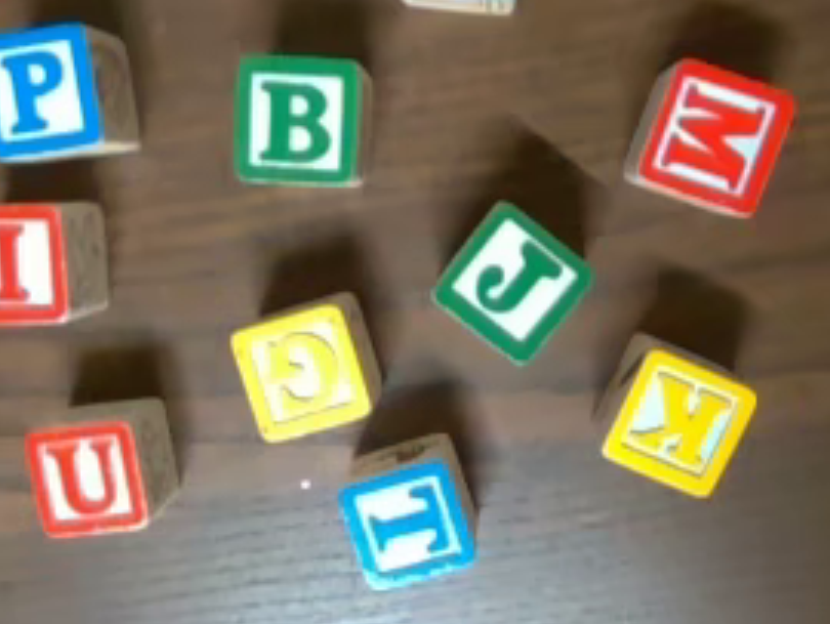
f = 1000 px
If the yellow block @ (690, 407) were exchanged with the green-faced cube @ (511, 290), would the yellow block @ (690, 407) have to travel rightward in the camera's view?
No
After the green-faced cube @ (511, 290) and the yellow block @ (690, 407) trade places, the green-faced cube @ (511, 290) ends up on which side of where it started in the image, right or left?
Right
